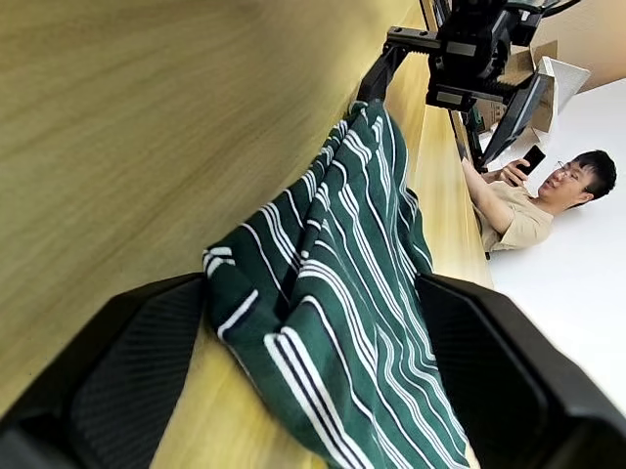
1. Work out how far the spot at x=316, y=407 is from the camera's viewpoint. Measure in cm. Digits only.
10.9
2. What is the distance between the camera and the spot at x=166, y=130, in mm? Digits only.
107
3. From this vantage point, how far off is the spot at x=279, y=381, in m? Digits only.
0.104
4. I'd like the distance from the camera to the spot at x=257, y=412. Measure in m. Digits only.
0.109
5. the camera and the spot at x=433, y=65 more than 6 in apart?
Yes.
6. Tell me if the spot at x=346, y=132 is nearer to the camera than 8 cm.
No.
